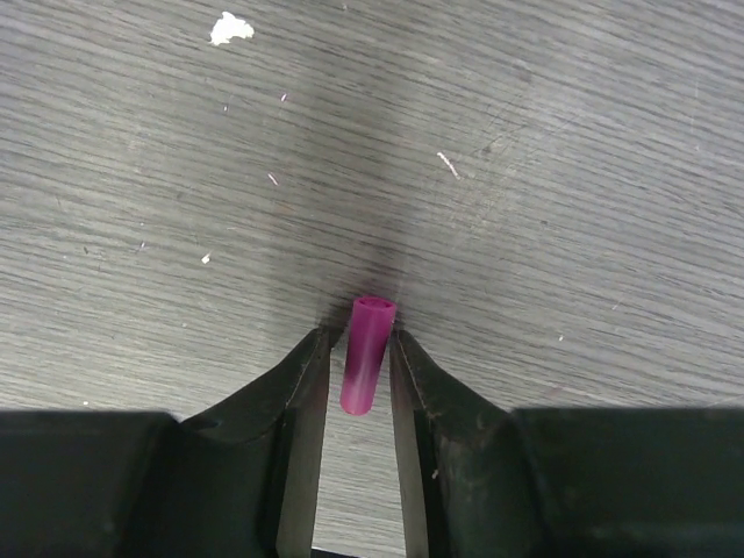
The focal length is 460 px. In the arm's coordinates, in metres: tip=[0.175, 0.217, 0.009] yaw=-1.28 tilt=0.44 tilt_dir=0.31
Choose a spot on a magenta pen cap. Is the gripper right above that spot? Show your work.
Magenta pen cap: at (365, 373)
Spot straight below the gripper: (359, 338)
Error right in the image ≈ 0.002 m
Error up in the image ≈ -0.007 m
Image right, in the arm's axes = (cos(yaw), sin(yaw)) = (cos(-1.28), sin(-1.28)) = (0.287, -0.958)
Image up, in the arm's axes = (-sin(yaw), cos(yaw)) = (0.958, 0.287)
Move = error right × image right + error up × image up = 0.002 × (0.287, -0.958) + (-0.007) × (0.958, 0.287) = (-0.006, -0.004) m
New position = tip + move = (0.175, 0.217) + (-0.006, -0.004) = (0.169, 0.213) m
Length of the move = √((-0.006)² + (-0.004)²) = 0.007 m
Lined up (within 0.02 m)? 0.007 < 0.02, so yes
